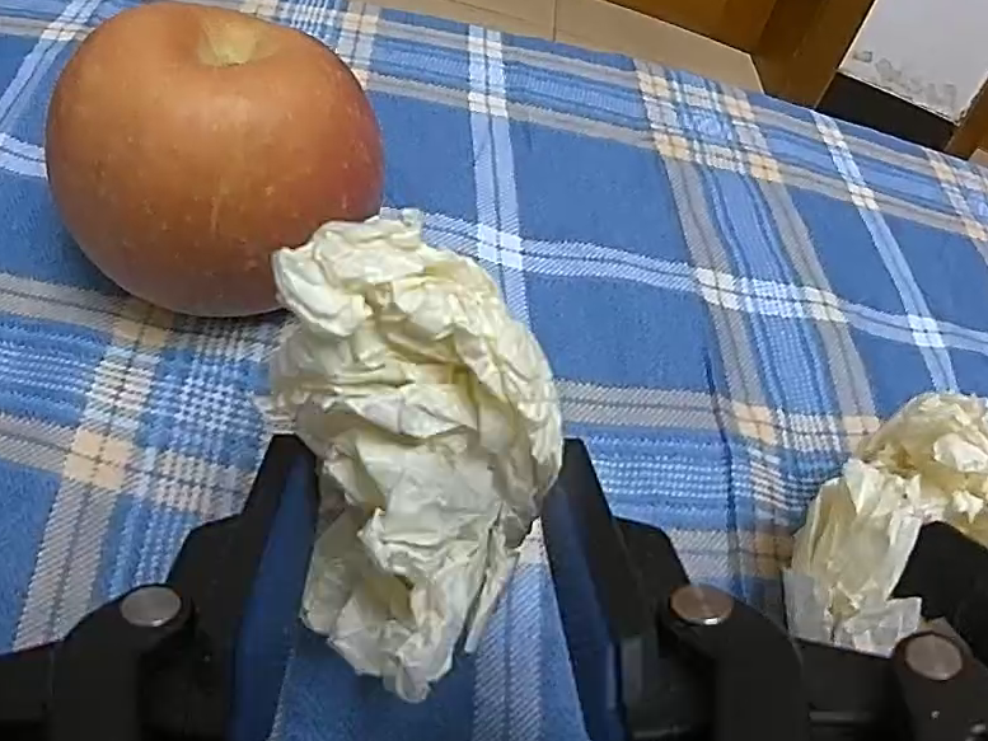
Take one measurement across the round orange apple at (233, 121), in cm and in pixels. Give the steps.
Actual size ≈ 6.7 cm
Edges: (89, 261), (317, 41)
Size in pixels = sqrt((317 - 89)^2 + (261 - 41)^2) = 317 px
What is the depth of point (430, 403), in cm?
9.9
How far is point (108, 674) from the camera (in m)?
0.064
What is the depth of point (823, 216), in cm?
25.8
